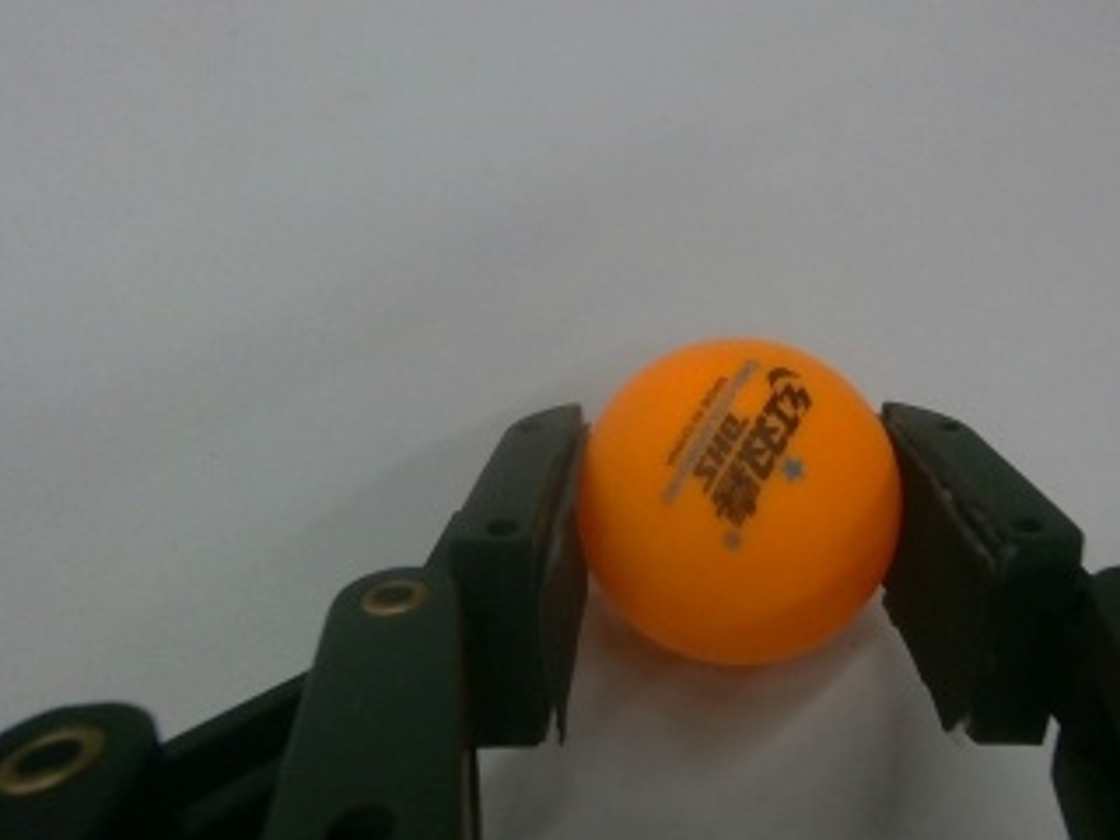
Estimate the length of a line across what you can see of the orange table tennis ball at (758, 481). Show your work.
True size ≈ 3.3 cm
Edge pixels: (625, 615), (850, 389)
Apparent size = √((850 − 625)² + (615 − 389)²) = 319 px
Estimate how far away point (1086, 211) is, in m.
0.163
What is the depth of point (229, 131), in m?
0.150
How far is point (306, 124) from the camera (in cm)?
15.3
